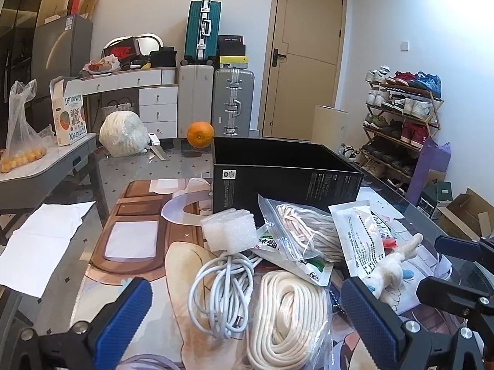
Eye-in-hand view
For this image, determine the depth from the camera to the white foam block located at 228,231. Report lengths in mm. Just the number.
152
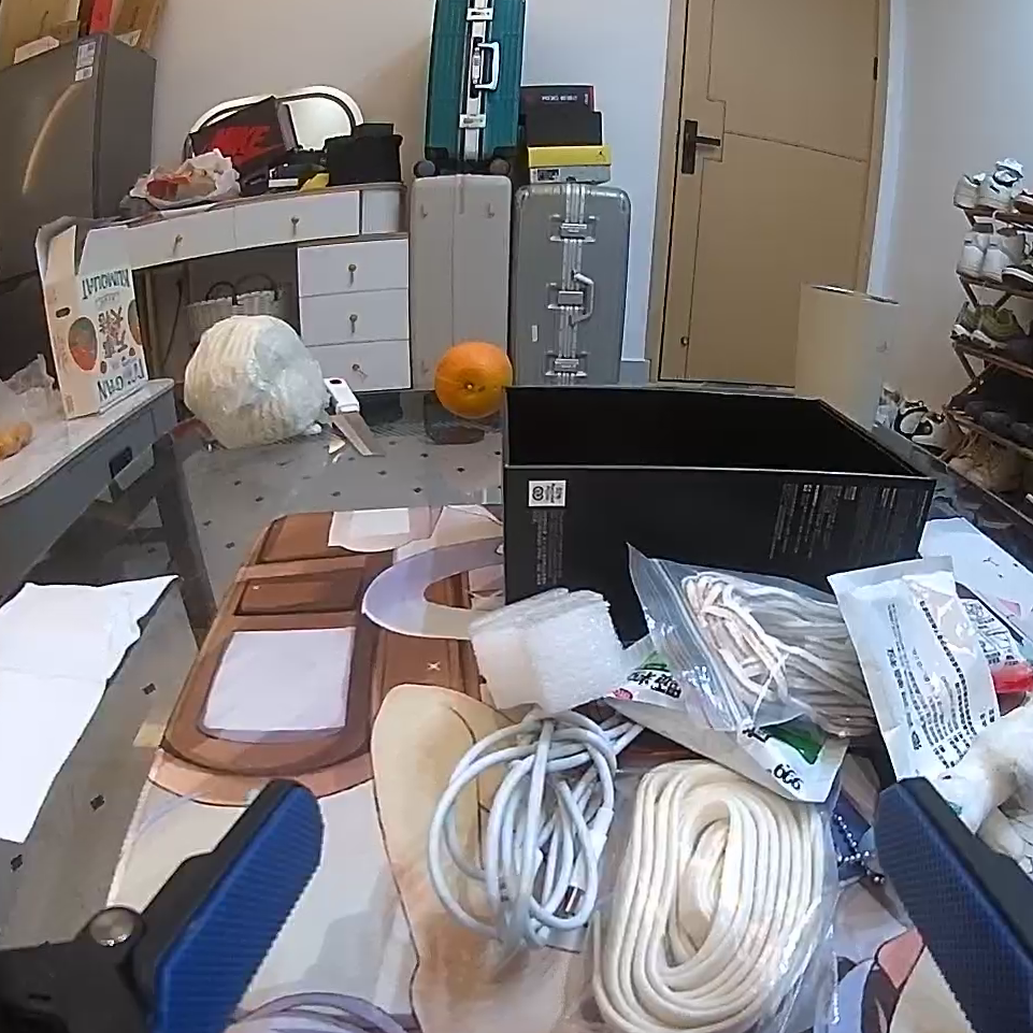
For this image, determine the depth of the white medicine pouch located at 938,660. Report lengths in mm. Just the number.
208
